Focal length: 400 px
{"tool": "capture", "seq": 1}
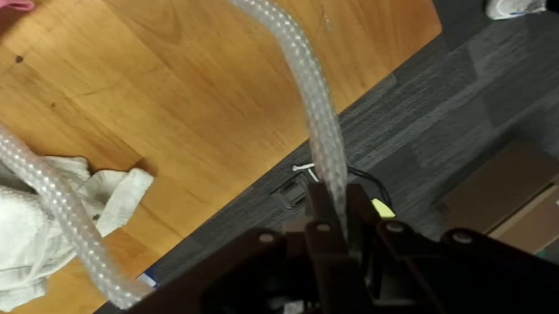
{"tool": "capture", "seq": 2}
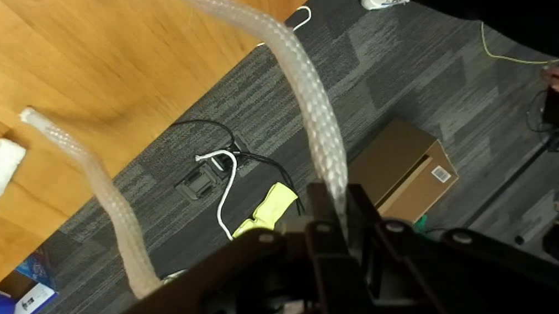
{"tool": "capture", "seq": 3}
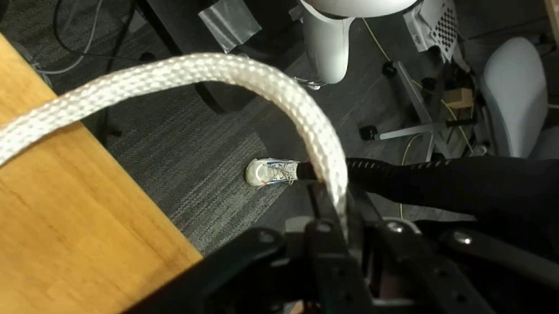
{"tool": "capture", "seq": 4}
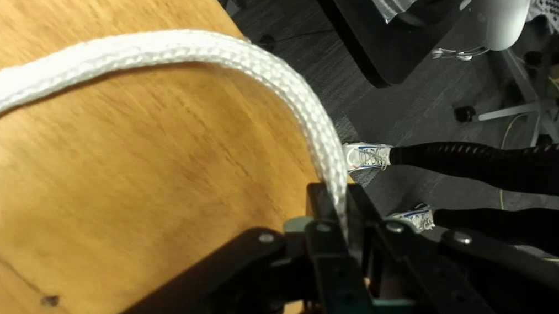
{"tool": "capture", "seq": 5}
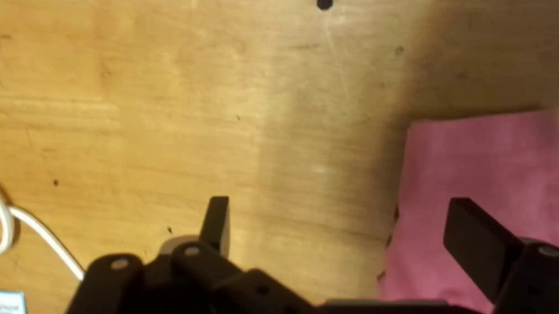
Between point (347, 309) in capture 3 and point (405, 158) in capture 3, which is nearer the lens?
Point (347, 309) in capture 3.
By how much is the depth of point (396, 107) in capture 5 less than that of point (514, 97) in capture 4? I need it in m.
1.71 m.
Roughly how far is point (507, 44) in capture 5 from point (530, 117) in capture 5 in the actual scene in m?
0.04 m.
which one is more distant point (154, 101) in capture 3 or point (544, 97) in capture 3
Point (544, 97) in capture 3.
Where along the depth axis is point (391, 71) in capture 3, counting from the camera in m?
1.97 m.
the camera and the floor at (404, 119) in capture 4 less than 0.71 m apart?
No.
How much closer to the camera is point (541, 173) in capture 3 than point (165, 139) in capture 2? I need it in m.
0.58 m.
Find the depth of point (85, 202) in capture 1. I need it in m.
0.34 m.
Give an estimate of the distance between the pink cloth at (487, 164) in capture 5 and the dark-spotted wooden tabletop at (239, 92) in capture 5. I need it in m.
0.14 m.
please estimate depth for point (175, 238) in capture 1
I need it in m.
0.44 m.
